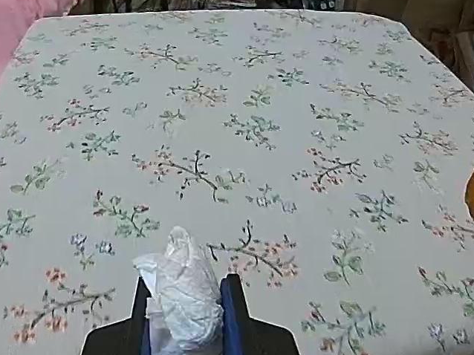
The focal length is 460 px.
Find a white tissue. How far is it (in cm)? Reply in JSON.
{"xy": [183, 310], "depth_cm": 9.9}
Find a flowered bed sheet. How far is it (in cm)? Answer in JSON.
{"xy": [311, 145], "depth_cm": 35.2}
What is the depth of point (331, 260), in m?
0.257
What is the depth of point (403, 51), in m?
0.502
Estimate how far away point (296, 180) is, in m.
0.317
